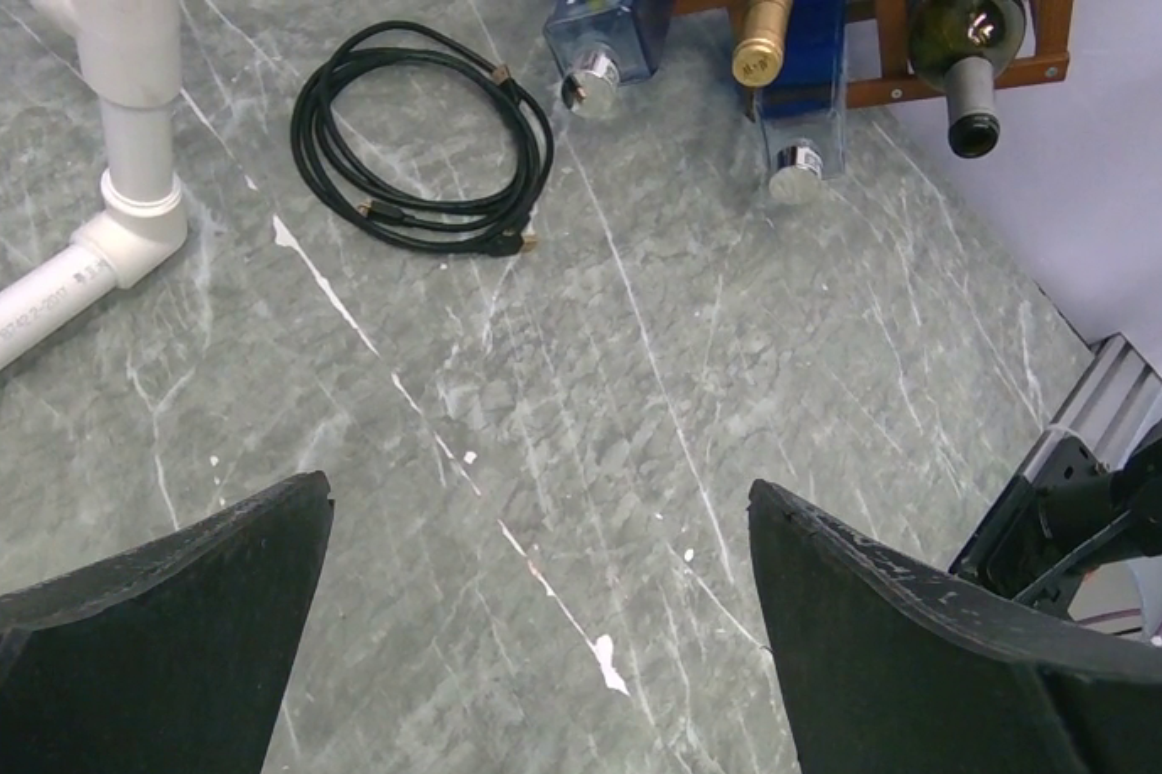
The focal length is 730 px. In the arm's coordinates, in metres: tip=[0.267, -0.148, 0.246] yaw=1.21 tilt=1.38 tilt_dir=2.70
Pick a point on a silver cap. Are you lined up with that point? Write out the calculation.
Silver cap: pixel (591, 83)
Where the gripper would land, going straight down: (367, 656)
Offset right in the image ≈ 0.076 m
Offset up in the image ≈ 0.325 m
Image right, in the arm's axes = (cos(yaw), sin(yaw)) = (cos(1.21), sin(1.21)) = (0.353, 0.936)
Image up, in the arm's axes = (-sin(yaw), cos(yaw)) = (-0.936, 0.353)
Move = offset right × image right + offset up × image up = 0.076 × (0.353, 0.936) + 0.325 × (-0.936, 0.353) = (-0.277, 0.186) m
Target = tip + move = (0.267, -0.148) + (-0.277, 0.186) = (-0.010, 0.038) m
Length of the move = √((-0.277)² + 0.186²) = 0.334 m
Lined up (within 0.02 m)? 0.334 ≥ 0.02, so no
